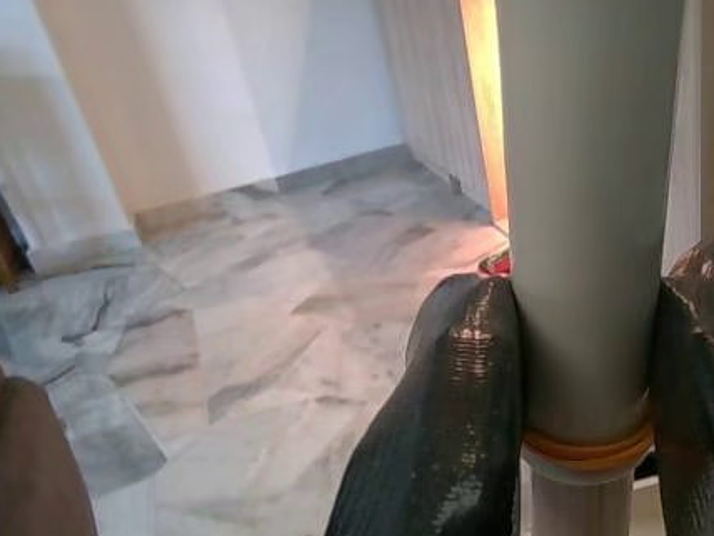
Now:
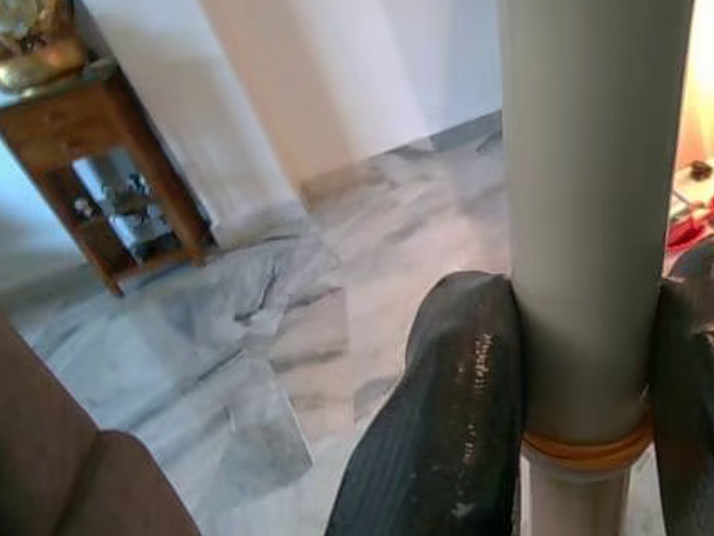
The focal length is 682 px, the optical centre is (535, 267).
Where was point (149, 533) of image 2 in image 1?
[33, 486]
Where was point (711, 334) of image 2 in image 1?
on the gripper
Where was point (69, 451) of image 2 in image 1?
out of view
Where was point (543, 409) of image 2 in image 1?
on the gripper
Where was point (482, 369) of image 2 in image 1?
on the gripper
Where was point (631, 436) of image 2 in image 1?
on the gripper
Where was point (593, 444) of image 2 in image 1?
on the gripper
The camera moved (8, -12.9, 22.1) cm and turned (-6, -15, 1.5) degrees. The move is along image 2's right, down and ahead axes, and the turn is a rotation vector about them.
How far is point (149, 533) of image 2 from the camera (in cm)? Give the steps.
Match in image 1: (33, 486)
Lens distortion: small
Without the rotation = (33, 486) rotated by (6, 15, -1.5) degrees = (281, 395)
Shift in y = 395 - 533 = -138 px
Pixels from centre = 395 - 267 = 128 px
Depth = (focal length × move down - pixels from centre × move ahead) / shift = (682 × (-12.9) - 128 × 22.1) / (-138) = (-8797.8 - 2828.8) / (-138) = -11626.6 / (-138) = 84.3 cm
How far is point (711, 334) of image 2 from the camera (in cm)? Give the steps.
Match in image 1: it moves with the camera, so can't triangulate
Depth by eye ≈ 7.6 cm
